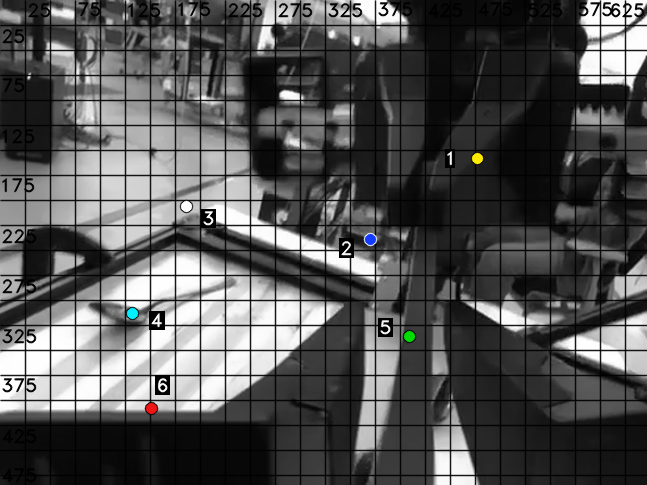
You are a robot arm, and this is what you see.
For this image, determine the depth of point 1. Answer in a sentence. Point 1 is at a depth of 11.7 cm.
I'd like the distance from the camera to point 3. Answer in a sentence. The depth at point 3 is 315.9 cm.
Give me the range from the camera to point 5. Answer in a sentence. Measured from the camera, point 5 is 9.3 cm away.
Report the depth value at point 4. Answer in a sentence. Point 4 appears at a camera distance of 48.4 cm.
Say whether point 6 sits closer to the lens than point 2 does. Yep.
